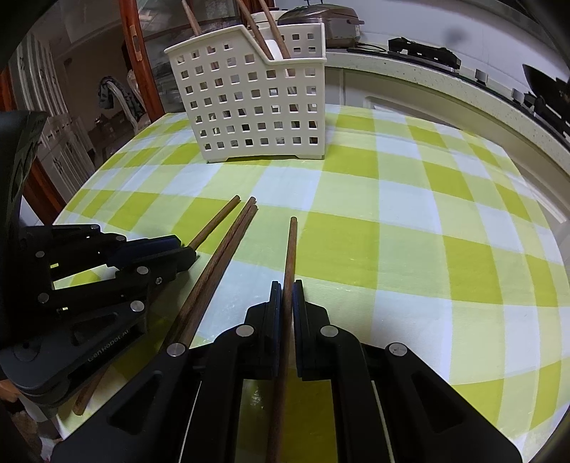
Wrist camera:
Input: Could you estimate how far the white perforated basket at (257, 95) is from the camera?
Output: 174 millimeters from the camera.
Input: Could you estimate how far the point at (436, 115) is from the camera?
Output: 331 millimeters from the camera.
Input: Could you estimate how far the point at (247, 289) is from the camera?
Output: 137 millimeters from the camera.
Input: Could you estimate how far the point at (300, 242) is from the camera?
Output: 157 millimeters from the camera.
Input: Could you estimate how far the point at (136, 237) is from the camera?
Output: 179 millimeters from the camera.
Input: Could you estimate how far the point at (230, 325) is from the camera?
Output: 122 millimeters from the camera.
